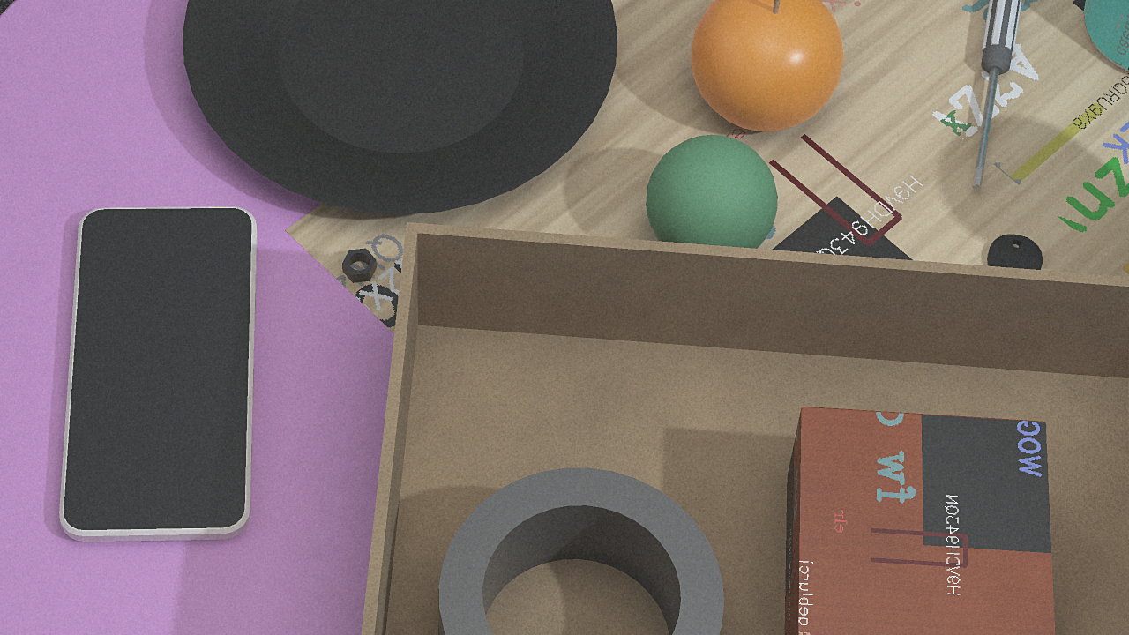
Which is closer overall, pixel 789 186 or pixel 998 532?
pixel 998 532

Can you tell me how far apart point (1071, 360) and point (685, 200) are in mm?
177

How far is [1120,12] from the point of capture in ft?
3.774

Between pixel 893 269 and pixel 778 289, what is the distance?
1.93 inches

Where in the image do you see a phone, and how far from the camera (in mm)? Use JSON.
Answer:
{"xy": [160, 376], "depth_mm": 1062}

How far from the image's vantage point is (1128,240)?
44.50 inches

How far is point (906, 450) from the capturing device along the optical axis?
997 millimetres

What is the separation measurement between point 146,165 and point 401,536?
0.712ft

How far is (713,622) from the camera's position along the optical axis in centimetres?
96.9

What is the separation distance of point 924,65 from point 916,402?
0.595 ft

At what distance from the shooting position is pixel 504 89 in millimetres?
1152

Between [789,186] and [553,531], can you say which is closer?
[553,531]

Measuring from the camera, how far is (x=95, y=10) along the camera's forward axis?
1170 mm

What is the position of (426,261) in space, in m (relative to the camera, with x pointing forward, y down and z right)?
(1.043, -0.023, -0.057)

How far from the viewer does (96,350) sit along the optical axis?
3.502 ft

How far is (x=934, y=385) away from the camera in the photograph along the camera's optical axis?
1083mm

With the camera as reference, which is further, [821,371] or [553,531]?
[821,371]

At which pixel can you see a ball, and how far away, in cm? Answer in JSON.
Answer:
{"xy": [712, 194], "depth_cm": 106.8}

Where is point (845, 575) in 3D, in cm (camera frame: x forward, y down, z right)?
(96.9, 9.8, 10.7)
